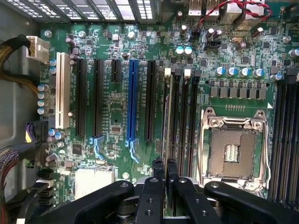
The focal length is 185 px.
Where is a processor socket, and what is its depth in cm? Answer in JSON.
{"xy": [232, 151], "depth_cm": 20.8}
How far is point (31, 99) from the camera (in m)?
0.216
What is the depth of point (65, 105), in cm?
21.1
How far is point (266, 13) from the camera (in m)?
0.189
